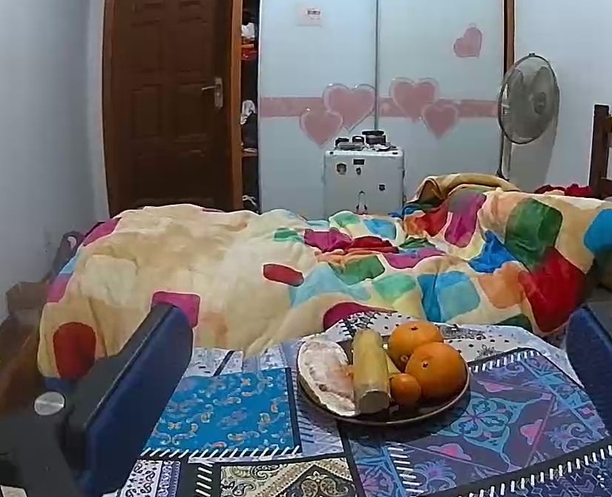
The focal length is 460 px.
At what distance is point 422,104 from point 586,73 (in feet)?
2.947

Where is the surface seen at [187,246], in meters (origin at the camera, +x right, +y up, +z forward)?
(-0.259, -0.001, 0.975)

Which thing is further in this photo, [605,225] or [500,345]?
[605,225]

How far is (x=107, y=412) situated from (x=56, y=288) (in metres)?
0.905

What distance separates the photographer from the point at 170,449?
42.0 cm

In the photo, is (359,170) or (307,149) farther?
(307,149)

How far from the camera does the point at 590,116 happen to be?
168.1 centimetres

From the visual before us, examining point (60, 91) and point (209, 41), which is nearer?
point (60, 91)

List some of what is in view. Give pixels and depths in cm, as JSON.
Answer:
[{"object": "colourful quilt", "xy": [380, 262], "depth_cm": 99.9}, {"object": "dark plate", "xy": [412, 415], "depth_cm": 44.6}]

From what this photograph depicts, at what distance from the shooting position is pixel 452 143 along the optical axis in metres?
2.366

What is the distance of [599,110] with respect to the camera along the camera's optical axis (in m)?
1.570

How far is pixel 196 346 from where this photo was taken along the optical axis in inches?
29.00

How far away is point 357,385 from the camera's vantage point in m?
0.435

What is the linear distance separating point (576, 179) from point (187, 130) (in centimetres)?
227.0

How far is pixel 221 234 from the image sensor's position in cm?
112.0

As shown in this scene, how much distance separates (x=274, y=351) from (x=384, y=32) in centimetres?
198.7

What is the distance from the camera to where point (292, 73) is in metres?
2.200

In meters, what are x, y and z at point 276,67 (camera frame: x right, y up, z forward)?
(-0.169, 0.904, 2.185)
